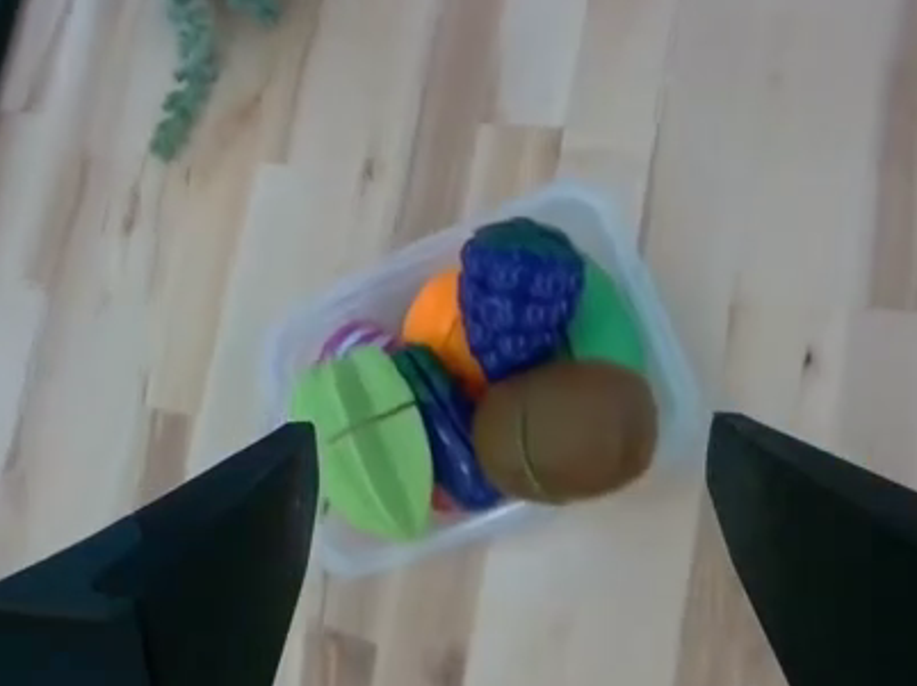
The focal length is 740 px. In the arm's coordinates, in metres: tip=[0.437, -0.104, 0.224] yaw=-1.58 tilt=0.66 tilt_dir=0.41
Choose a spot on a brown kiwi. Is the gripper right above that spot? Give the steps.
Brown kiwi: at (566, 415)
Spot straight below the gripper: (606, 483)
Error right in the picture ≈ -0.011 m
Error up in the picture ≈ 0.022 m
Picture right, in the arm's axes = (cos(yaw), sin(yaw)) = (cos(-1.58), sin(-1.58)) = (-0.009, -1.000)
Picture up, in the arm's axes = (-sin(yaw), cos(yaw)) = (1.000, -0.009)
Move = error right × picture right + error up × picture up = -0.011 × (-0.009, -1.000) + 0.022 × (1.000, -0.009) = (0.022, 0.011) m
Target = tip + move = (0.437, -0.104) + (0.022, 0.011) = (0.459, -0.093) m
Distance to move = √(0.022² + 0.011²) = 0.025 m
Lined up (within 0.02 m)? 0.025 ≥ 0.02, so no
